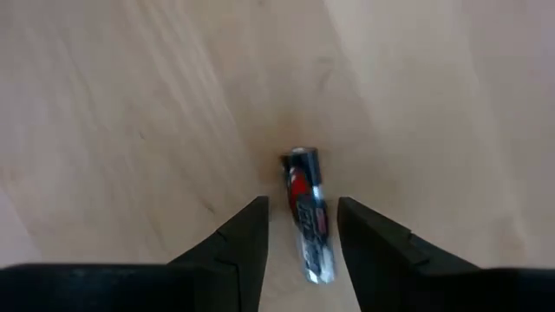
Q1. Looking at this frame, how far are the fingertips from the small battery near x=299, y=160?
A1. The small battery near x=299, y=160 is 17 mm away.

